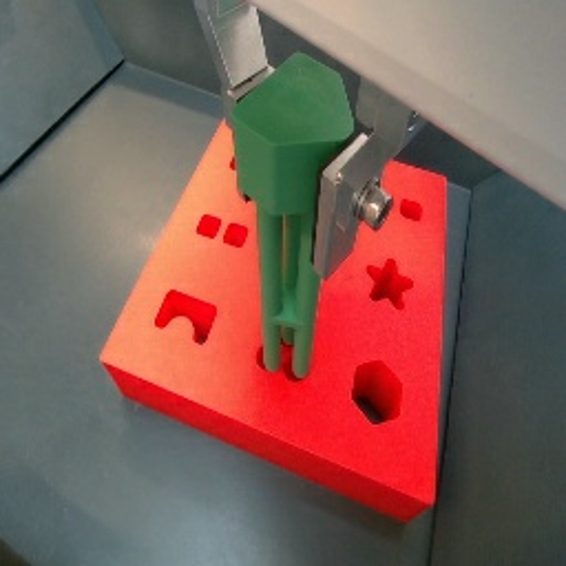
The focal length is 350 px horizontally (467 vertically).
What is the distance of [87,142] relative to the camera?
1.374 ft

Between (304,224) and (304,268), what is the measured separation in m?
0.021

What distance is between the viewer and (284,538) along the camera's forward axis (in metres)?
0.236

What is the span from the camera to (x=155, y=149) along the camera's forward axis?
1.361 ft

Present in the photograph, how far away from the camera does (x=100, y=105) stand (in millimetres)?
452

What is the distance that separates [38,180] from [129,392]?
24.8 cm

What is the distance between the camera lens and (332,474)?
0.226 meters

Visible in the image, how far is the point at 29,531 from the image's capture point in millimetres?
235

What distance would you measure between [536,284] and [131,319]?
31.5 centimetres

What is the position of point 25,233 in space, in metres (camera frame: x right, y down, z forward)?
(-0.260, -0.039, 0.353)

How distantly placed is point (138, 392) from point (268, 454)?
104 mm

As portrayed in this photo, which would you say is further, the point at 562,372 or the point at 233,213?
the point at 233,213

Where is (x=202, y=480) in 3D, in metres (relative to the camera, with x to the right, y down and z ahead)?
(-0.055, 0.109, 0.252)

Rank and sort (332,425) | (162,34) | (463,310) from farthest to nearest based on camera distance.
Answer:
1. (162,34)
2. (463,310)
3. (332,425)

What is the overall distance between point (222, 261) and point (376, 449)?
154mm

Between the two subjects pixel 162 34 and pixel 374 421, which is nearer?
pixel 374 421

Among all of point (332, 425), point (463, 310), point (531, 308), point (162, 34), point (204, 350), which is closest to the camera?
point (332, 425)

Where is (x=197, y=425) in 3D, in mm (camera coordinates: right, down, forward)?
(-60, 81, 261)

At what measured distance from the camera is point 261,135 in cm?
11.6

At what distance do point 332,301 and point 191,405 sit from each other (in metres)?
0.117

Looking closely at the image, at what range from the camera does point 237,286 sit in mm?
268

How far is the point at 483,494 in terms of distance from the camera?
0.223 metres

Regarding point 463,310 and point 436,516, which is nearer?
point 436,516
